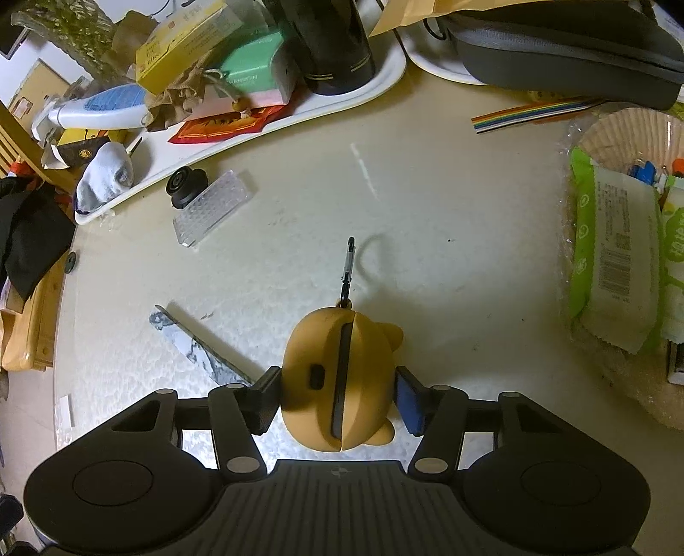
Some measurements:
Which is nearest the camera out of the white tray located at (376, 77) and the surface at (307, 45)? The surface at (307, 45)
